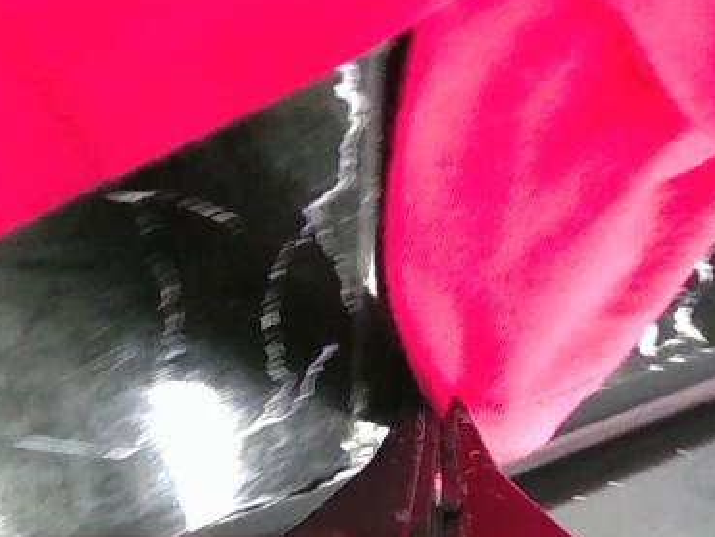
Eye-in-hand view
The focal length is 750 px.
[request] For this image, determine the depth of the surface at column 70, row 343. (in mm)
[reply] The surface at column 70, row 343 has a depth from the camera of 107 millimetres.
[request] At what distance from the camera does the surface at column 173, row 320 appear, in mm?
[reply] In this image, the depth of the surface at column 173, row 320 is roughly 112 millimetres.
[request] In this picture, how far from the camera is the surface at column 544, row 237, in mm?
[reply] The surface at column 544, row 237 is at a depth of 124 millimetres.
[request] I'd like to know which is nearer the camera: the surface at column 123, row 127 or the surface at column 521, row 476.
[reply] In the depth comparison of the surface at column 123, row 127 and the surface at column 521, row 476, the closer one is the surface at column 123, row 127.
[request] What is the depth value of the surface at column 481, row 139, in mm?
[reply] In this image, the depth of the surface at column 481, row 139 is roughly 113 millimetres.
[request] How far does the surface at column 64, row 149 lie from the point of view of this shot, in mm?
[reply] In this image, the depth of the surface at column 64, row 149 is roughly 81 millimetres.
